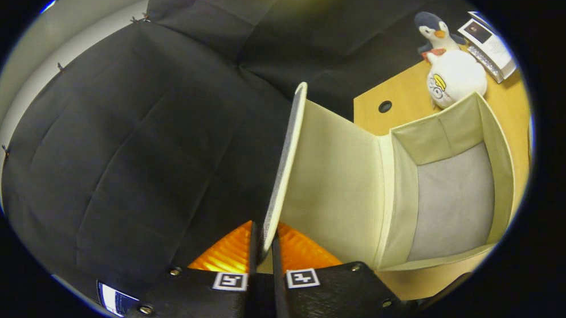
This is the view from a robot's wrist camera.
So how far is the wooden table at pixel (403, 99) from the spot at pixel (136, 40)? 45.4 inches
